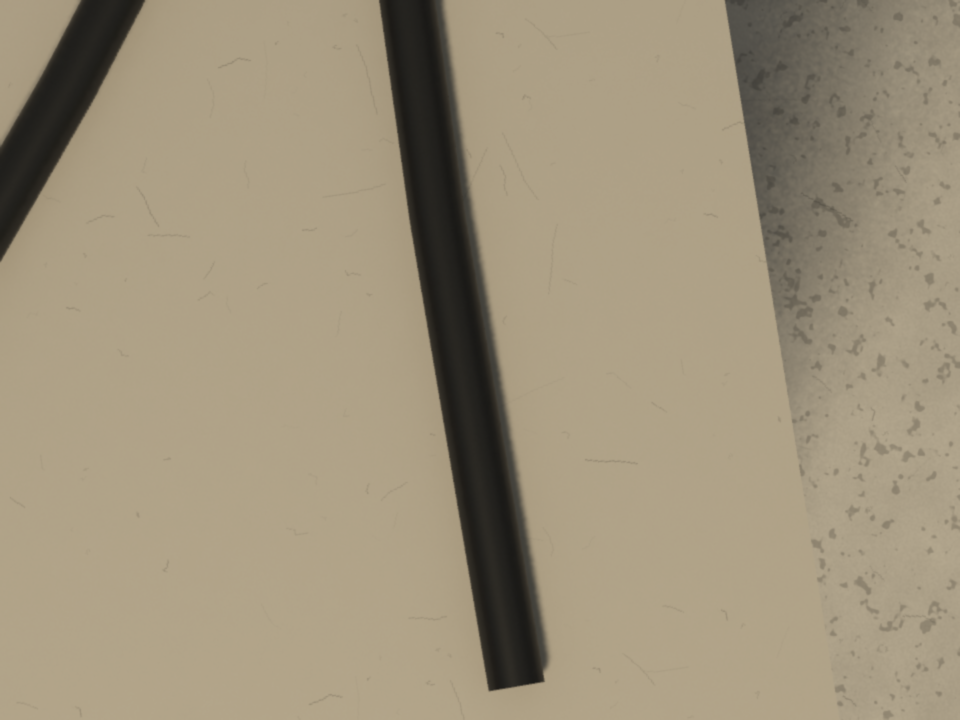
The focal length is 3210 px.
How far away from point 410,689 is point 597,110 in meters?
0.069

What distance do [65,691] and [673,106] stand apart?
9.5 cm

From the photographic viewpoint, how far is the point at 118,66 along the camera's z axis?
36.7 centimetres

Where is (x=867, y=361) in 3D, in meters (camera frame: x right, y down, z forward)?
(0.112, 0.000, 0.925)

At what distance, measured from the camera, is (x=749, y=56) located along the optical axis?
3.067 ft

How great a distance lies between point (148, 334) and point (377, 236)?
1.11 inches

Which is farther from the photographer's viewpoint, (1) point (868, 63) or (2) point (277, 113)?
(1) point (868, 63)

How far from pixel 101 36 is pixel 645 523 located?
0.082 m

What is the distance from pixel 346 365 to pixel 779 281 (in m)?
0.574

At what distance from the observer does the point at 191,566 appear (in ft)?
1.184

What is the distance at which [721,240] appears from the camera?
14.38 inches

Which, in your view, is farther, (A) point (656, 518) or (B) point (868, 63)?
(B) point (868, 63)

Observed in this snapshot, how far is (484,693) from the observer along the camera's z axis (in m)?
0.360

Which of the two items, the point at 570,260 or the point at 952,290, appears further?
the point at 952,290

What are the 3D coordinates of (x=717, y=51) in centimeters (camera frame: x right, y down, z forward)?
(2.7, -3.5, 36.7)

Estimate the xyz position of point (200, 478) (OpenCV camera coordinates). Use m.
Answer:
(-0.032, 0.013, 0.362)

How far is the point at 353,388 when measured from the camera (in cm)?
36.3

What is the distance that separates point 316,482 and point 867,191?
0.587 m

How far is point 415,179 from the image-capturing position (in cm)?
36.0

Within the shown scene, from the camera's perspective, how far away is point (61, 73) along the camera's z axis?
36.0cm

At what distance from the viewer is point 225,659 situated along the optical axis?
1.181 feet
